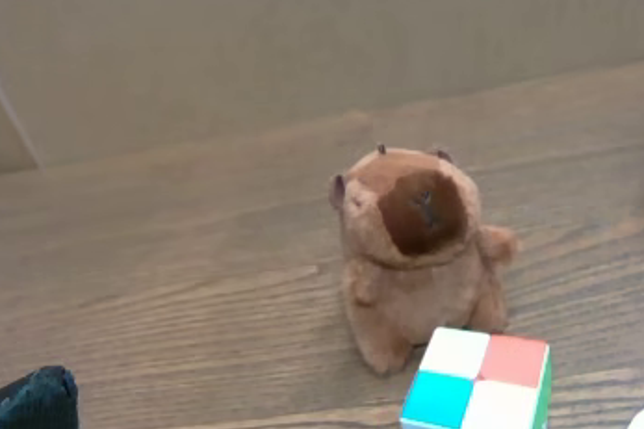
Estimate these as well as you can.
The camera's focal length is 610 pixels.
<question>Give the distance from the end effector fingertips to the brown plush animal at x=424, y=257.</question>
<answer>18.4 centimeters</answer>
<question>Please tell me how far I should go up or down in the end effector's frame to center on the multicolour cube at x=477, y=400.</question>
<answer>down 10.3 centimeters</answer>
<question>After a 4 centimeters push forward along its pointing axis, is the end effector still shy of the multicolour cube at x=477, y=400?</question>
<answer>yes</answer>
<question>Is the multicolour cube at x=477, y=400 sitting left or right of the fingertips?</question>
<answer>right</answer>
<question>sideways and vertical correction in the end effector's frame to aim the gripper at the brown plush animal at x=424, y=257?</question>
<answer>right 2.3 centimeters, down 8.0 centimeters</answer>
